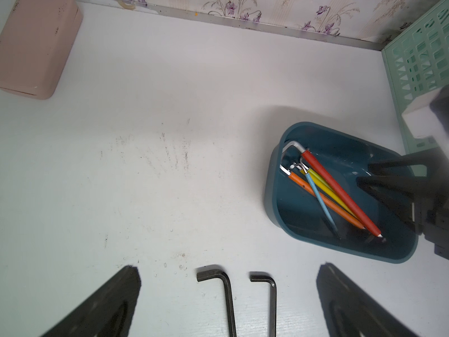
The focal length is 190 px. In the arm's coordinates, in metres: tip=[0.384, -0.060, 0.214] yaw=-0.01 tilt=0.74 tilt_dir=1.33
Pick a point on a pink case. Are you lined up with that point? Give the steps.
Pink case: at (33, 47)
Where the gripper would land if lowered straight down: (202, 235)
Offset right in the image ~ -0.248 m
Offset up in the image ~ 0.246 m
Image right, in the arm's axes = (cos(yaw), sin(yaw)) = (cos(-0.01), sin(-0.01)) = (1.000, -0.010)
Image up, in the arm's axes = (-sin(yaw), cos(yaw)) = (0.010, 1.000)
Move = offset right * image right + offset up * image up = -0.248 * (1.000, -0.010) + 0.246 * (0.010, 1.000) = (-0.246, 0.248) m
New position = tip + move = (0.384, -0.060) + (-0.246, 0.248) = (0.138, 0.188) m
Distance to move = sqrt((-0.246)**2 + 0.248**2) = 0.349 m
Lined up (within 0.02 m)? 0.349 >= 0.02, so no
